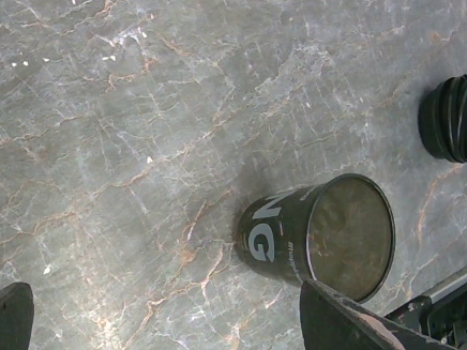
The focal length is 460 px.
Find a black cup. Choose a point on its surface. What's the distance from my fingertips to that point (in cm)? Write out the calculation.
Where the fingertips would meet: pixel (163, 290), depth ≈ 14.9 cm
Black cup: pixel (315, 233), depth ≈ 29.2 cm
Ahead = object depth - fingertip depth = 29.2 - 14.9 = 14.3 cm
Right of the fingertips ≈ 9.4 cm
Down from the fingertips ≈ -1.8 cm
Straight-line distance = sqrt(ahead^2 + right^2 + down^2) = sqrt(14.3^2 + 9.4^2 + (-1.8)^2) = 17.2 cm
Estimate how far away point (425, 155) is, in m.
0.501
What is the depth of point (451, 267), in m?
0.530
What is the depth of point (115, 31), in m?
0.320
